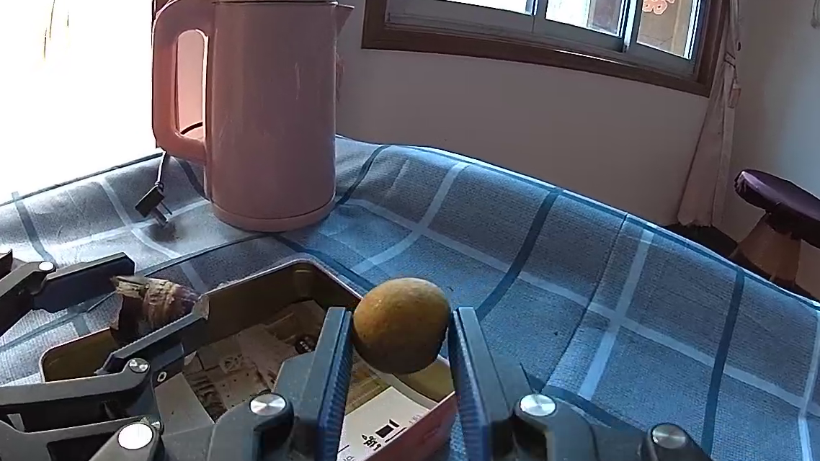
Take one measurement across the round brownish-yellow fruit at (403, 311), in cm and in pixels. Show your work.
True size ≈ 2.7 cm
Opposite edges: (385, 372), (414, 278)
Size in pixels = sqrt((414 - 385)^2 + (372 - 278)^2) = 98 px
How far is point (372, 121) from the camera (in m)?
1.231
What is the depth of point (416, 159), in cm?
48.8
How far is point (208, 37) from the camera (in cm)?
36.4
